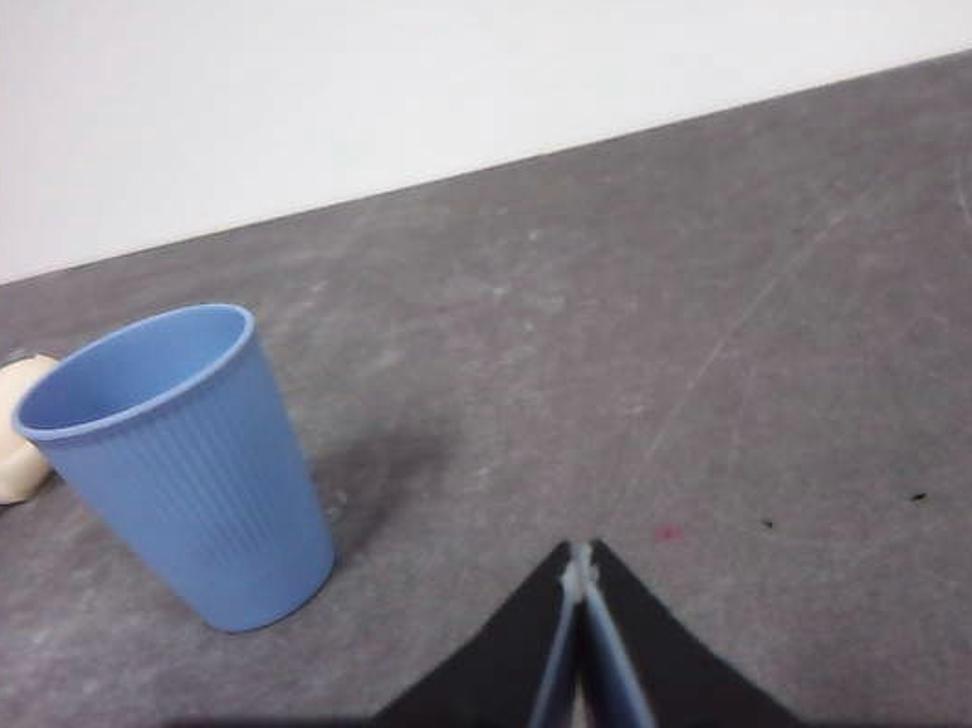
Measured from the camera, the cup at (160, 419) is 26.4cm away.
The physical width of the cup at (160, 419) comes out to 7.3cm.
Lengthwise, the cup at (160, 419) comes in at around 12.5cm.
